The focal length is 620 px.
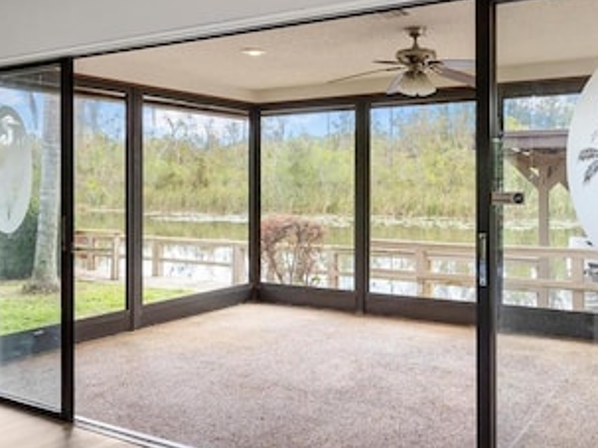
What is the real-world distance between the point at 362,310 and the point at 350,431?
349cm

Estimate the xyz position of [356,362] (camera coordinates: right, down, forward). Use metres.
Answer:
(0.48, 1.11, 5.07)

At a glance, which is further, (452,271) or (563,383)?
(452,271)

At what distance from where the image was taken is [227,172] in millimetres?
7675

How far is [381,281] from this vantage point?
6.98m

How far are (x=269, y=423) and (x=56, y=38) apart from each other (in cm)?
254

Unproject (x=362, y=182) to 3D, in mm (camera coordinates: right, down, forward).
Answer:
(742, -477, 7029)

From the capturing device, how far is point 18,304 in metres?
4.23

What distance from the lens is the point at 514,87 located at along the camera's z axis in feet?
7.43

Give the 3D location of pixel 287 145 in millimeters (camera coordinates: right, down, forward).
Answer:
(-112, -976, 7681)

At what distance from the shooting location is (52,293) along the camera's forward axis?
4060 mm

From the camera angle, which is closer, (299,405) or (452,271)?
(299,405)

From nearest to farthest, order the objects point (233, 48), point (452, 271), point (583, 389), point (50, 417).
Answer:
point (583, 389) → point (50, 417) → point (233, 48) → point (452, 271)

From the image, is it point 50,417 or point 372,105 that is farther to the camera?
point 372,105

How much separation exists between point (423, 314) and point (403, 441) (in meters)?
3.27

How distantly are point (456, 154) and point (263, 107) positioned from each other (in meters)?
2.61

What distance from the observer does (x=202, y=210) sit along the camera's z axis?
24.3 feet

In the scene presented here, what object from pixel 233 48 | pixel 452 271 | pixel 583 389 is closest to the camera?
pixel 583 389

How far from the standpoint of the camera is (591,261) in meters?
2.16

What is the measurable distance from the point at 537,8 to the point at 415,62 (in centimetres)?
237

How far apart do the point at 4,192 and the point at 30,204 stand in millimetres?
260

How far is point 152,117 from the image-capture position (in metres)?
6.76

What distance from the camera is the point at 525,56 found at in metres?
2.24
